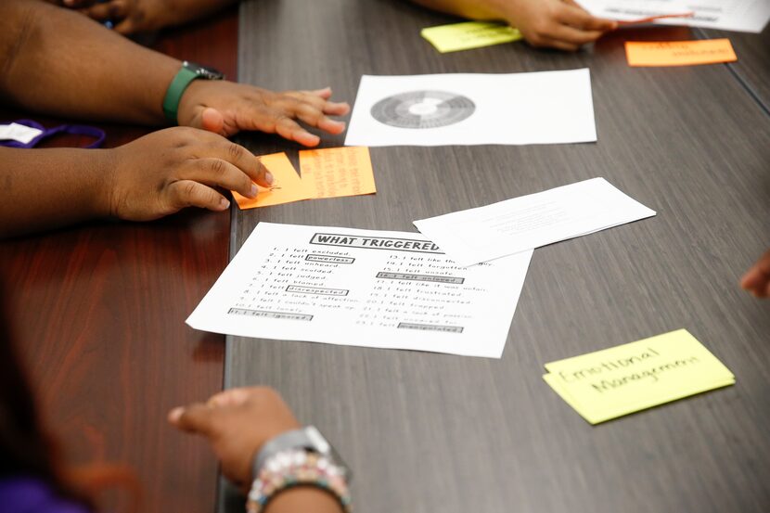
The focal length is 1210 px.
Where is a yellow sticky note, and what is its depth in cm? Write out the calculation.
Location: (637, 376)
Endpoints: (554, 389), (721, 363)
Apparent size = sqrt((721 - 554)^2 + (389 - 363)^2) = 169 px
Physical size ≈ 13.3 cm
Depth = focal length * physical size / apparent size = 1210 * 13.3 / 169 = 95.2 cm
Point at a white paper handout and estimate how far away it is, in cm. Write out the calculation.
Location: (362, 292)
Endpoints: (214, 284), (518, 301)
Apparent size = sqrt((518 - 214)^2 + (301 - 284)^2) = 304 px
Physical size ≈ 26.1 cm
Depth = focal length * physical size / apparent size = 1210 * 26.1 / 304 = 103.9 cm
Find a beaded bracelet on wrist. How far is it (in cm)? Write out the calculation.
Location: (297, 476)
Endpoints: (253, 482), (343, 474)
Apparent size = sqrt((343 - 253)^2 + (482 - 474)^2) = 90 px
Physical size ≈ 6.4 cm
Depth = focal length * physical size / apparent size = 1210 * 6.4 / 90 = 86.0 cm
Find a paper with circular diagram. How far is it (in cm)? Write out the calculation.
Location: (473, 109)
Endpoints: (352, 113), (592, 106)
Apparent size = sqrt((592 - 352)^2 + (113 - 106)^2) = 240 px
Physical size ≈ 25.8 cm
Depth = focal length * physical size / apparent size = 1210 * 25.8 / 240 = 130.1 cm
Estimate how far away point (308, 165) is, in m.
1.221
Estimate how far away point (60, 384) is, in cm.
98.9
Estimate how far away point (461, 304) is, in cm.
101.5
